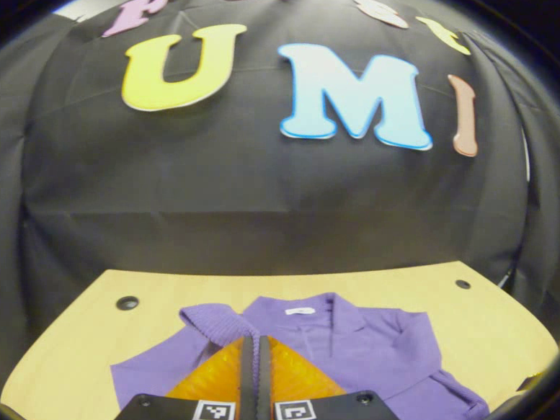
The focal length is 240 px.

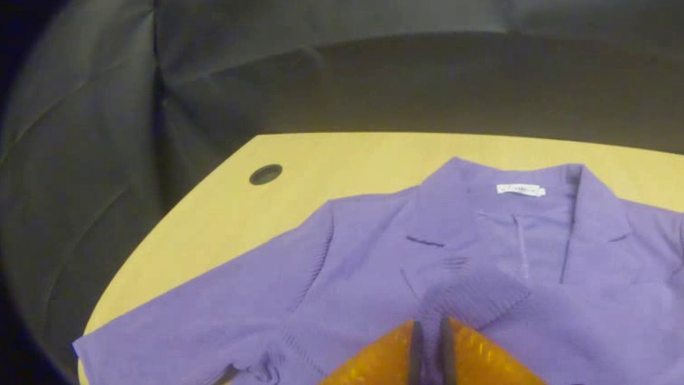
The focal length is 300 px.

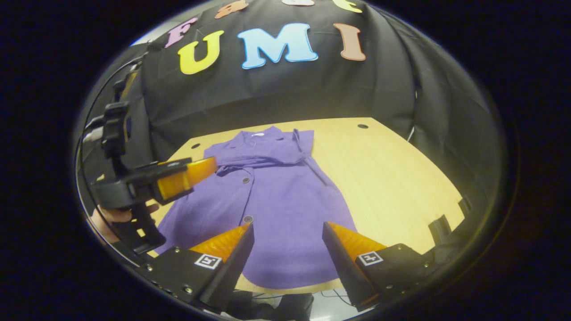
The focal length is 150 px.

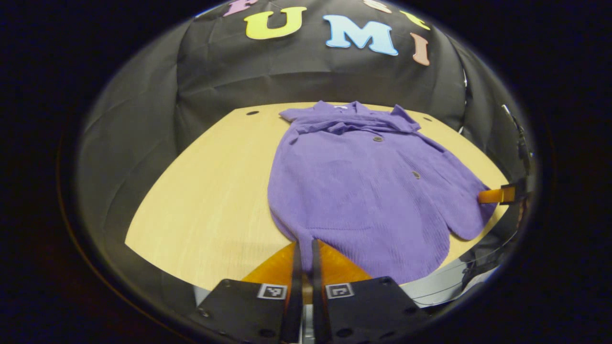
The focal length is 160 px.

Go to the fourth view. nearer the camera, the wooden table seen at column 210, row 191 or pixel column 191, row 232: pixel column 191, row 232
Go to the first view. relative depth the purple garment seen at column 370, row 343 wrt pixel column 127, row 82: -13 cm
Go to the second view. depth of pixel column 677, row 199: 16 cm
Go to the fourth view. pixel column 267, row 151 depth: 33 cm
